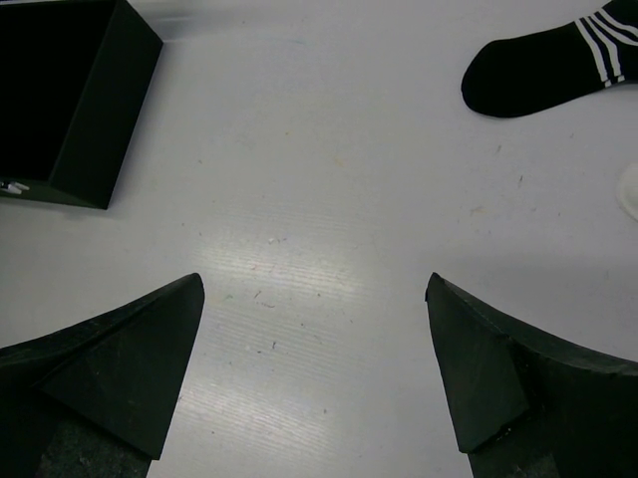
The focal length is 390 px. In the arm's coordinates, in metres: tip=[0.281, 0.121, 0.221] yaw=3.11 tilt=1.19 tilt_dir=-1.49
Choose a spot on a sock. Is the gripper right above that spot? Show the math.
Sock: pixel (523, 75)
Where the gripper would land: (391, 327)
Offset right in the picture ≈ 0.138 m
Offset up in the picture ≈ 0.232 m
Picture right, in the arm's axes = (cos(yaw), sin(yaw)) = (cos(3.11), sin(3.11)) = (-1.000, 0.032)
Picture up, in the arm's axes = (-sin(yaw), cos(yaw)) = (-0.032, -1.000)
Move = offset right * picture right + offset up * picture up = 0.138 * (-1.000, 0.032) + 0.232 * (-0.032, -1.000) = (-0.145, -0.228) m
Goal = tip + move = (0.281, 0.121) + (-0.145, -0.228) = (0.136, -0.107) m
Distance to move = sqrt((-0.145)^2 + (-0.228)^2) = 0.270 m
Lined up (within 0.02 m)? 0.270 >= 0.02, so no
